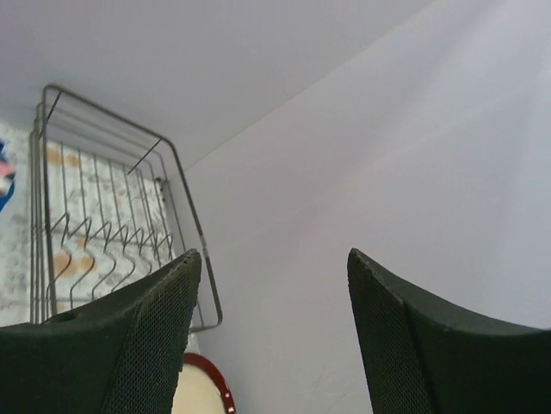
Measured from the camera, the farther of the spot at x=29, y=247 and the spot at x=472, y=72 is the spot at x=472, y=72.
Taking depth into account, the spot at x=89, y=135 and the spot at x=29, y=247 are 0.253 meters apart.
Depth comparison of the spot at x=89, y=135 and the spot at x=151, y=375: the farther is the spot at x=89, y=135.
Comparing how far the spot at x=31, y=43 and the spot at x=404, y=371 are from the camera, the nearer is the spot at x=404, y=371.
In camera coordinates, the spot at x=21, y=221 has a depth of 0.472 meters.
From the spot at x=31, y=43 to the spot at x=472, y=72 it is 0.690 meters.
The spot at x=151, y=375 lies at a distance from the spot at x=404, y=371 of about 0.066 meters.
